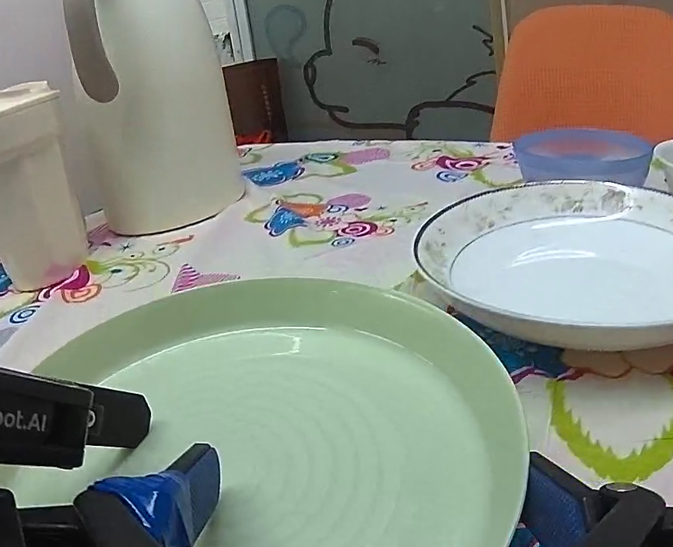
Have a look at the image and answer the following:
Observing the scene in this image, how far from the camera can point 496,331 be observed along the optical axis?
249mm

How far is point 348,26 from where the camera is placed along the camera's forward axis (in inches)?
63.24

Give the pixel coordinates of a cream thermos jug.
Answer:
[154,78]

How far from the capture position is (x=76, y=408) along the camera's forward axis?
12.7cm

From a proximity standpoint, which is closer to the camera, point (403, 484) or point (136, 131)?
point (403, 484)

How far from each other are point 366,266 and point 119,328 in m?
0.17

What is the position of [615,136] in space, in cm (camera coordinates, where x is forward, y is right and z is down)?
(38.8, 20.4, -10.5)

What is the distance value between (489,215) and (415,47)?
1357 millimetres

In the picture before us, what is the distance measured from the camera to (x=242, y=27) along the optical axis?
1795 millimetres

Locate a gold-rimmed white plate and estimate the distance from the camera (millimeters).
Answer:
[590,265], 289 millimeters

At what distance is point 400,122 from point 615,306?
148.4 cm

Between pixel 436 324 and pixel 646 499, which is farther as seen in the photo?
pixel 436 324

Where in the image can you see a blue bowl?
(582, 156)

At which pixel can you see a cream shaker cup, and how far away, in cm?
[18,184], 36.0 cm

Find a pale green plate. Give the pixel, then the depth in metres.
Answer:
[310, 429], 0.162 metres

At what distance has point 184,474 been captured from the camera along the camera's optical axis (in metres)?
0.12

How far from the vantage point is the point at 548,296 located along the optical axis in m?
0.27

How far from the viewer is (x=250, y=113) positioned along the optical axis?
1703 mm

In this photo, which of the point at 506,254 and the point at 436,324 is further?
the point at 506,254

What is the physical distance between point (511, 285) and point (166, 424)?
7.23 inches

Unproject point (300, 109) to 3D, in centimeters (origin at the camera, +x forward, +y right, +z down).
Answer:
(181.6, -11.8, -52.8)

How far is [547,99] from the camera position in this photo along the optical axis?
90.4 cm
